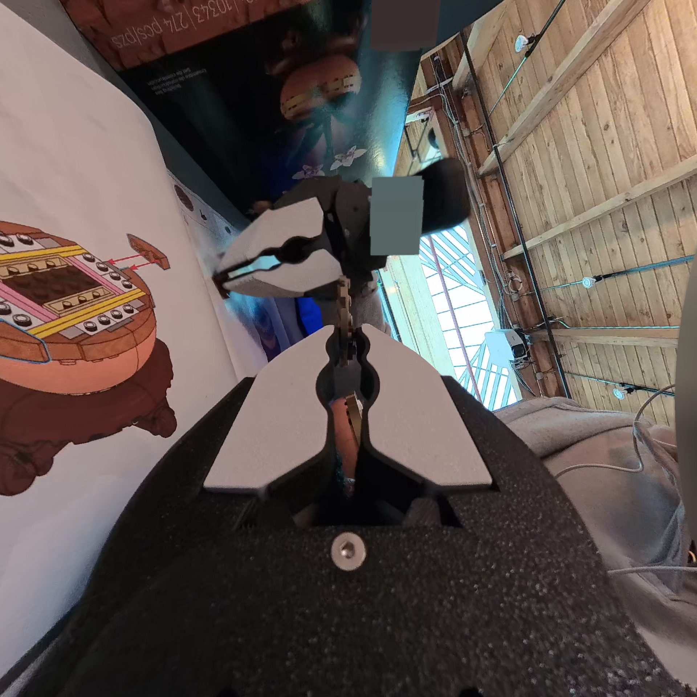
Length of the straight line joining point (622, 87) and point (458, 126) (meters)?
2.089 m or so.
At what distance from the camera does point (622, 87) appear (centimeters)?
Somewhere near 245.2 cm.
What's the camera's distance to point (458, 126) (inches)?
163.6 in or so.
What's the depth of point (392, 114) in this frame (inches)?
Roughly 10.2 in.
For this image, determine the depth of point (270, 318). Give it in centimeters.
Roughly 31.1 cm.
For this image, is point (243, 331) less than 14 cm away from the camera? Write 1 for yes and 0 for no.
0
